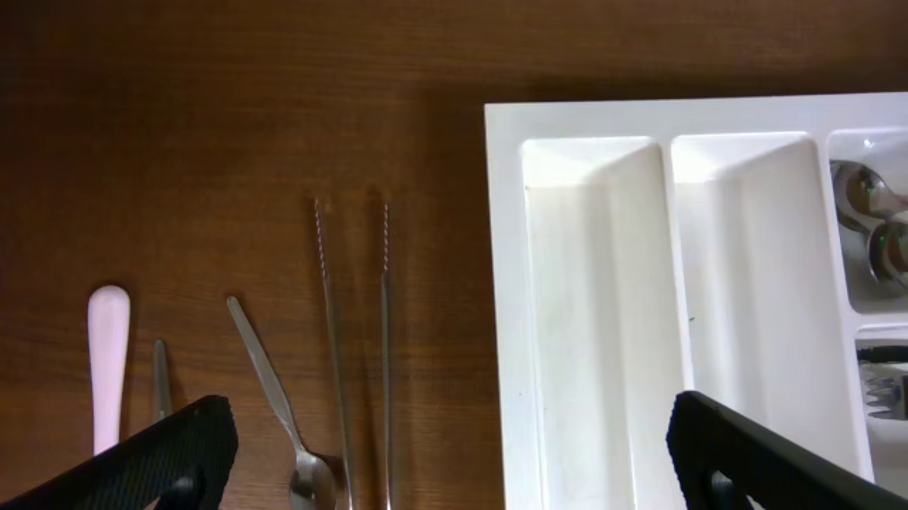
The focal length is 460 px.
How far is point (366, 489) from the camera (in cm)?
25.8
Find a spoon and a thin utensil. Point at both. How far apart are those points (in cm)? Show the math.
Spoon: pixel (868, 203), depth ≈ 26.1 cm
Thin utensil: pixel (319, 227), depth ≈ 27.6 cm
Difference across the image ≈ 31.9 cm
Depth difference = 27.6 - 26.1 = 1.5 cm
Distance = sqrt(difference across the image^2 + depth difference^2) = sqrt(31.9^2 + 1.5^2) = 31.9 cm
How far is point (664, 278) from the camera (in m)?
0.235
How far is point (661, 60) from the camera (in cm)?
29.5
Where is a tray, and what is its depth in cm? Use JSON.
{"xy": [616, 235], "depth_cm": 27.6}
